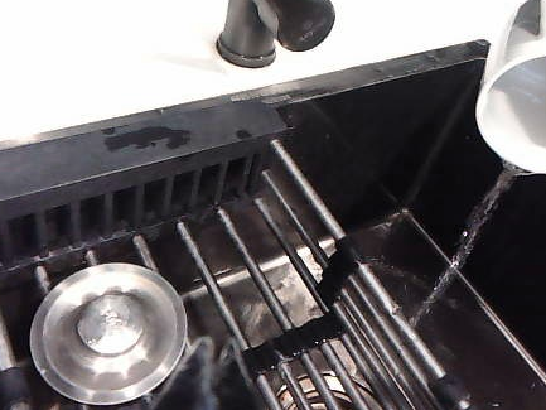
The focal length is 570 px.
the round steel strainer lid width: 3.4 in
